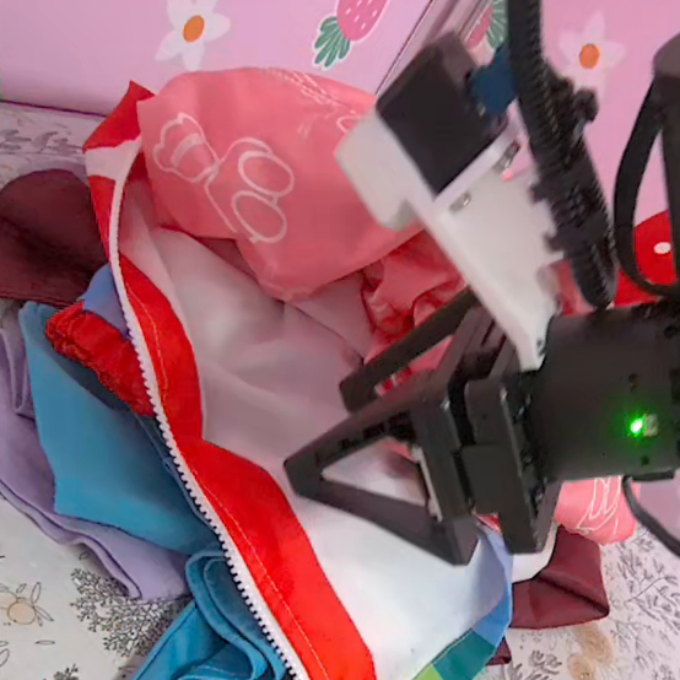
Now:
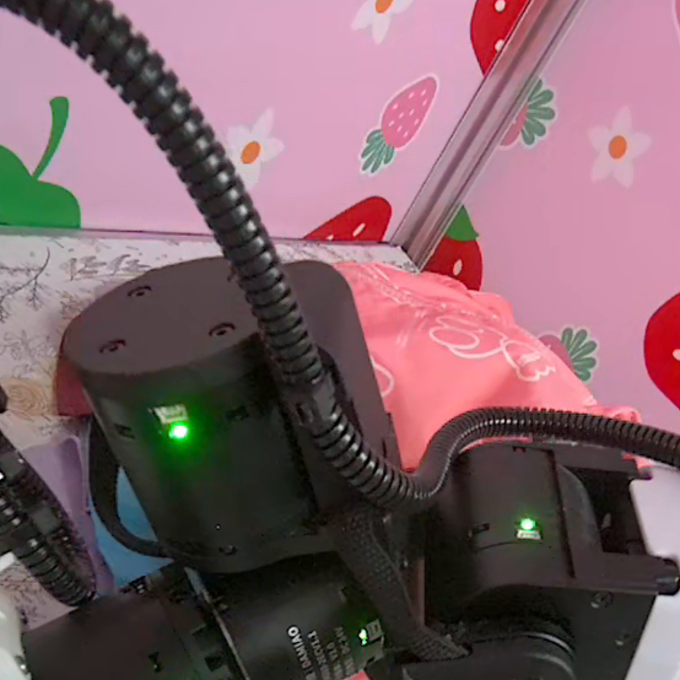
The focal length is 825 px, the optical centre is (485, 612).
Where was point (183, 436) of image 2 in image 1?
moved
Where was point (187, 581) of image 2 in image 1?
moved
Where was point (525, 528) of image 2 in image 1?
moved
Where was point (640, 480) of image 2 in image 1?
moved
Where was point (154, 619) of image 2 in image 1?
moved
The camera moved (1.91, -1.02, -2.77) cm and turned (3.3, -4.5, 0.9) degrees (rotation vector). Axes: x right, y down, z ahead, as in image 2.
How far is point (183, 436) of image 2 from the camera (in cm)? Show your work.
Match in image 1: it moved, so can't triangulate
Depth: about 17.8 cm
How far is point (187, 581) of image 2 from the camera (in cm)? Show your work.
Match in image 1: it moved, so can't triangulate
Depth: about 21.2 cm
